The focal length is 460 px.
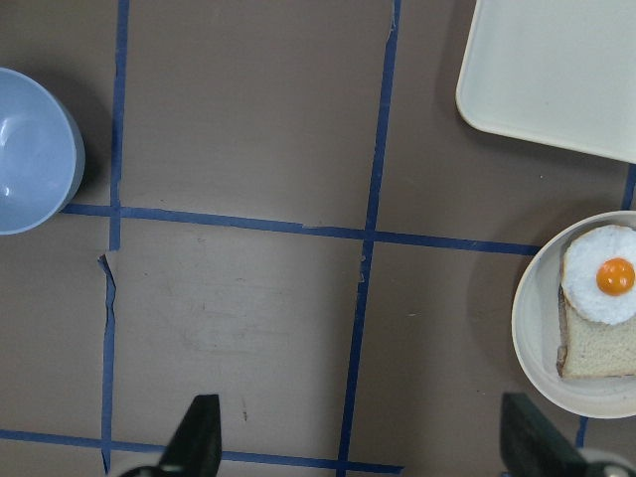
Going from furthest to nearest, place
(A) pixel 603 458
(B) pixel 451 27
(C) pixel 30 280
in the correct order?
1. (A) pixel 603 458
2. (C) pixel 30 280
3. (B) pixel 451 27

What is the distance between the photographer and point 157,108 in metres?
0.42

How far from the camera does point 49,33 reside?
1.343ft

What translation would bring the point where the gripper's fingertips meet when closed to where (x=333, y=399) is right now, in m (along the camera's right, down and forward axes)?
(-0.001, 0.104, 0.299)

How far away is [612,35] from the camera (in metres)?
0.41

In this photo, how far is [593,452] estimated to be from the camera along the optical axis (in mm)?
472

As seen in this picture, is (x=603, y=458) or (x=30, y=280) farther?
(x=603, y=458)

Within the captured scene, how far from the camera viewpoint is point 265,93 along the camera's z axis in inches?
16.49

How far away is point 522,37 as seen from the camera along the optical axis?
1.357ft

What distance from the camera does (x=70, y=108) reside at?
41.8 centimetres

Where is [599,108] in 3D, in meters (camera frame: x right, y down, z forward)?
(0.256, -0.119, 0.423)

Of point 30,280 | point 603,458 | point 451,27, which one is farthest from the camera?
point 603,458

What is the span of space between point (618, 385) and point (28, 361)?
585 mm

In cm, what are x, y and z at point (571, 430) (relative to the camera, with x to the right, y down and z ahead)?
(25.6, 19.8, 46.9)

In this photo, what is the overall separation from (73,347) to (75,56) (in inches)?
10.79

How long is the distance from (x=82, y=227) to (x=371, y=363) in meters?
0.31

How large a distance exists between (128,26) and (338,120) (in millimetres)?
205

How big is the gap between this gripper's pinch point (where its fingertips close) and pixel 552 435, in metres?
0.06

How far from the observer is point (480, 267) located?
0.44 metres

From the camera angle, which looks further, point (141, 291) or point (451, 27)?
point (141, 291)

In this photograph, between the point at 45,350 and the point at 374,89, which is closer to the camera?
the point at 374,89

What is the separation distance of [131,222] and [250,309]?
140 mm

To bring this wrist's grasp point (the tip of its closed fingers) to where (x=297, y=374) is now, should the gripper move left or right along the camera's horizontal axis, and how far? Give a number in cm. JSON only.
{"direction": "left", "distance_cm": 3.6}

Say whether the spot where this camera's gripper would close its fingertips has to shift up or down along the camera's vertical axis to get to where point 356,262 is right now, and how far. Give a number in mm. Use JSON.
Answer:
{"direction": "up", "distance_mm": 34}

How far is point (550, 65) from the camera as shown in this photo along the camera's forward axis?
0.42 m

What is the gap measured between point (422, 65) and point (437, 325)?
0.25 m

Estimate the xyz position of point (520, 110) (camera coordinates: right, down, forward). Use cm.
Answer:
(18.2, -11.7, 42.2)
